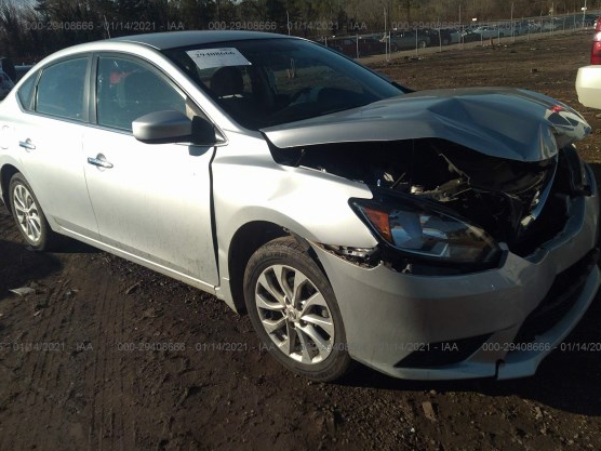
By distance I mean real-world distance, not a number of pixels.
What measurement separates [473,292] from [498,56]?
2468 centimetres

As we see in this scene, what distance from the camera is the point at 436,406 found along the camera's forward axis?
2628mm

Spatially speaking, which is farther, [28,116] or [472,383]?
[28,116]

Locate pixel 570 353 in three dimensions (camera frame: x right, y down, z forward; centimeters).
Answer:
(137, 65, 288)

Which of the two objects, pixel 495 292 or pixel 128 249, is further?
pixel 128 249

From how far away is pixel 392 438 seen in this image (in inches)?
96.4

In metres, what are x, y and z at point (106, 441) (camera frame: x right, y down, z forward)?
(-0.89, 0.99, 2.57)

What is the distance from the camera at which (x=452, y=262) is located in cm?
233

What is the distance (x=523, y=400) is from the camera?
2.60 meters

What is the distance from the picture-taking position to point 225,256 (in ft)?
9.92

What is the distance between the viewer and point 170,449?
2496 millimetres

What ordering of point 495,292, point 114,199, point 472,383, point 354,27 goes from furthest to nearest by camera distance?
point 354,27
point 114,199
point 472,383
point 495,292

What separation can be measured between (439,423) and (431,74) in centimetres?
1692

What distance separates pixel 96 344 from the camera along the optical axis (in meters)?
3.40

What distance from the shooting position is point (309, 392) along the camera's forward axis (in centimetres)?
280

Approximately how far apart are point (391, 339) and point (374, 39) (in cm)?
3484

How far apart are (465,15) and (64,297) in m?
73.9

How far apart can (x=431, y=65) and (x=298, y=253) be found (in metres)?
21.3

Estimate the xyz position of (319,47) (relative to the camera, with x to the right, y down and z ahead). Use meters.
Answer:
(0.15, -1.38, 4.32)

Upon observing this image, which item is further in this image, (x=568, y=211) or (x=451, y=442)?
(x=568, y=211)

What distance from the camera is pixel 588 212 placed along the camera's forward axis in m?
2.93

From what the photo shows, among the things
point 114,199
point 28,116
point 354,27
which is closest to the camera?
point 114,199

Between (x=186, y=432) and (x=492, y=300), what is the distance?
4.89 feet
